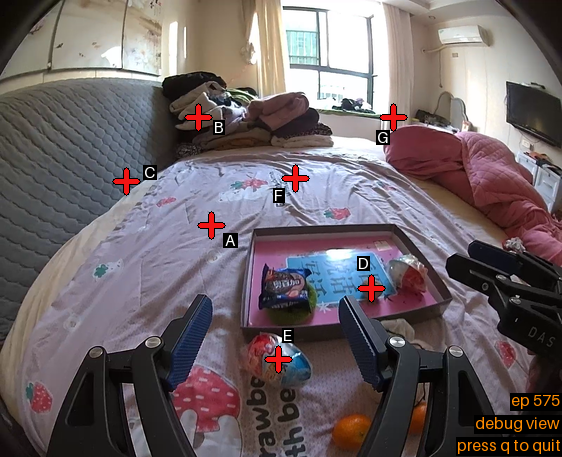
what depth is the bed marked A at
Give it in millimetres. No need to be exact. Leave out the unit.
475
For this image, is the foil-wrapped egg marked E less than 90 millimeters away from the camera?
no
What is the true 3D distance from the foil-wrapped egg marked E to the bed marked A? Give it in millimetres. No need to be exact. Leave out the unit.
360
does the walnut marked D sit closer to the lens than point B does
yes
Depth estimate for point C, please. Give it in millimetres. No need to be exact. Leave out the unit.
740
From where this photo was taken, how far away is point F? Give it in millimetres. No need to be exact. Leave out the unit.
696
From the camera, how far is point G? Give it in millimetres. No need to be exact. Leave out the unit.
2306
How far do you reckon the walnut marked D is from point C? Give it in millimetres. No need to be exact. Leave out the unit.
959
